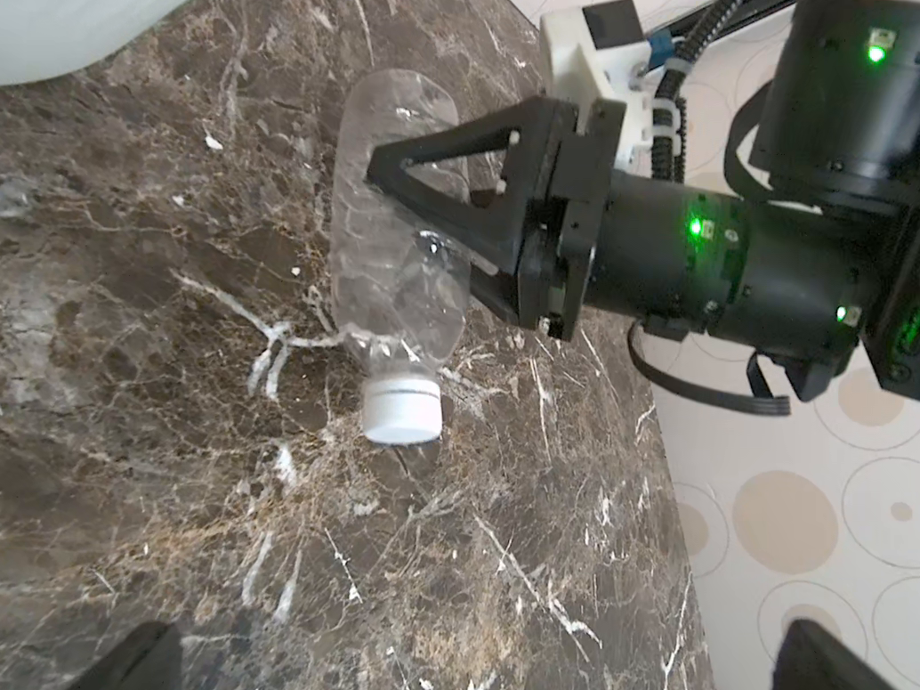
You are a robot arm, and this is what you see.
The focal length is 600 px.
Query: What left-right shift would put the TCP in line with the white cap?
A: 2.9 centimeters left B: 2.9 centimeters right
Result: A
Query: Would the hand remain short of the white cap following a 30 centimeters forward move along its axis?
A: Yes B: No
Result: B
